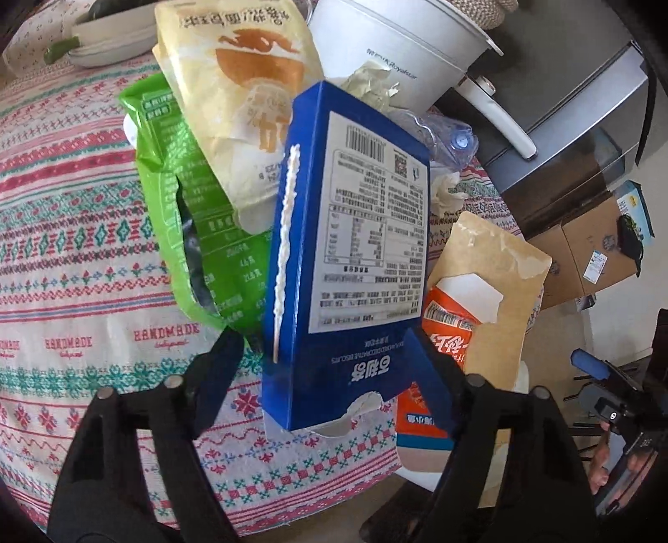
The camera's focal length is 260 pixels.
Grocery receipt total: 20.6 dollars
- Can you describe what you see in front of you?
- I see a table covered with a patterned cloth in red, green and white, crowded with packages including a green bag, a cream-colored pouch, a blue box and an orange packet. A white pot with a handle stands behind them. To the right, there is a cardboard box on the floor and part of a person's hand near another device.
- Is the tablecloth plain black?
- No, the tablecloth is whitish with red, pink and green patterned bands.
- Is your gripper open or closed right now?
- My gripper is open, with its two fingers spread apart on either side of the box.
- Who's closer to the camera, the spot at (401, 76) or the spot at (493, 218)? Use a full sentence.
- In this photo, of the spot at (401, 76) and the spot at (493, 218), the one closer to the camera is the spot at (401, 76).
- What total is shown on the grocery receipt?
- The grocery receipt total is 20.6 dollars.
